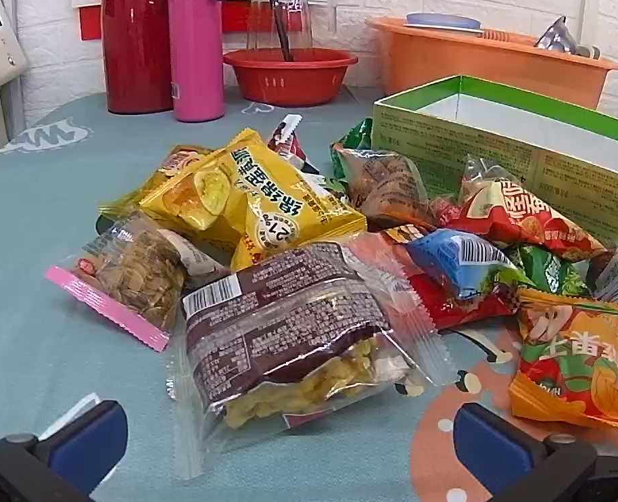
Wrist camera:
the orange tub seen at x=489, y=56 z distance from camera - 512mm.
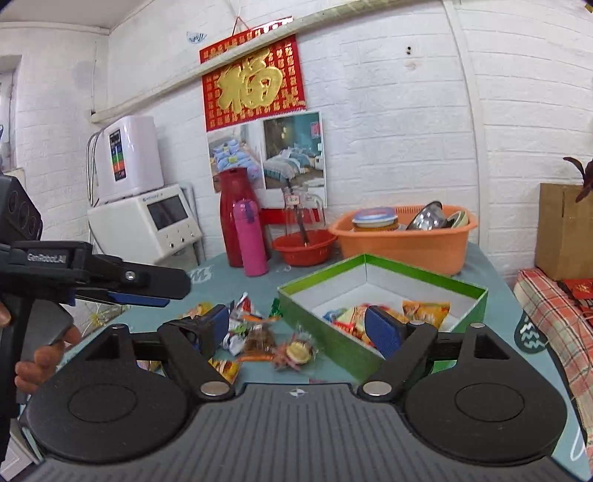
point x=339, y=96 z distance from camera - 700mm.
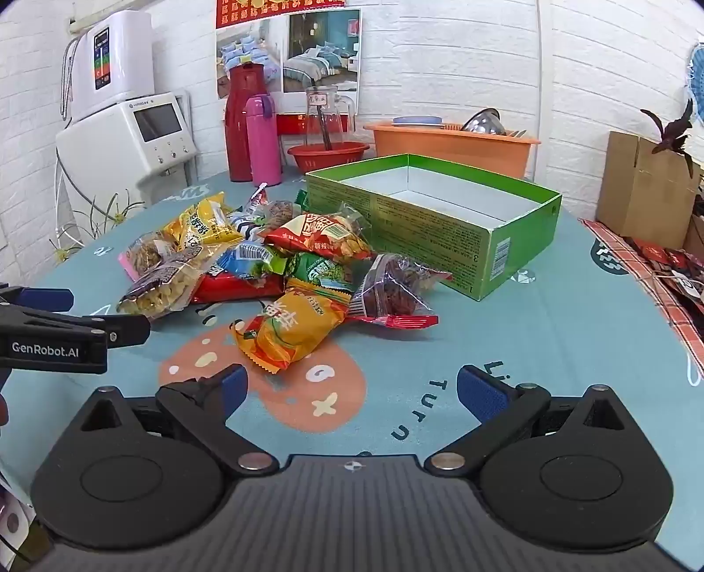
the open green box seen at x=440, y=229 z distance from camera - 279mm.
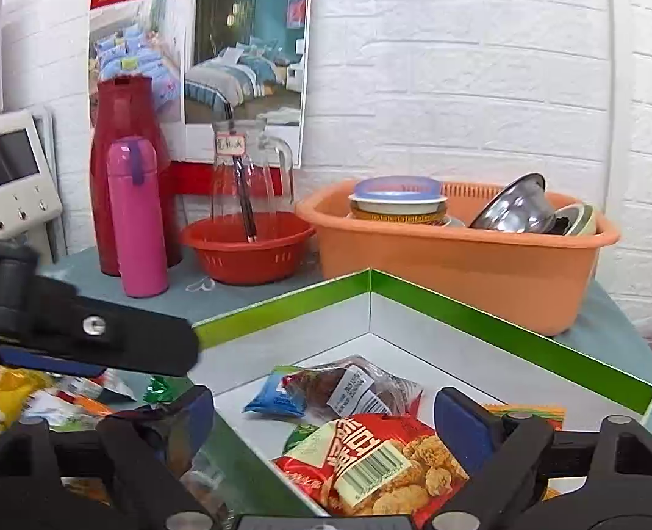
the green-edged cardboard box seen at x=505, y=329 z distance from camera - 312mm.
